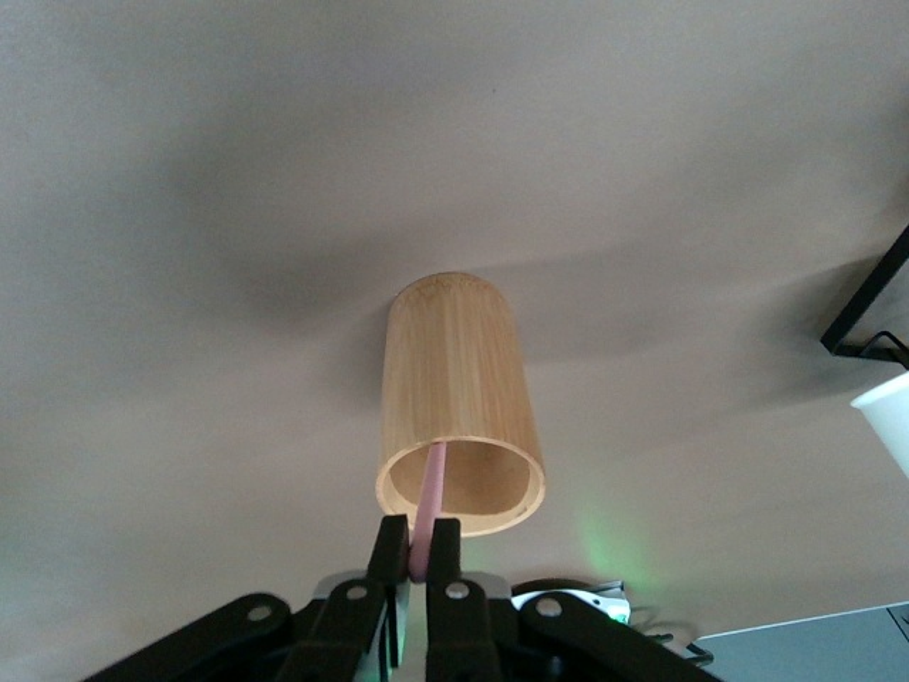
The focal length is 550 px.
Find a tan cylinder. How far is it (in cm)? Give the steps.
Location: (452, 382)
Edge pixels: (382, 404), (529, 404)
Size in pixels = 529 - 382 = 147 px
Real size ≈ 7.3 cm
Depth = focal length · real size / size in pixels = 550 · 7.3 / 147 = 27.3 cm
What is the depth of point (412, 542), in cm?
15.8
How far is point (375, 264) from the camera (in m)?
0.322
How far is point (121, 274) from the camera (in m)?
0.315
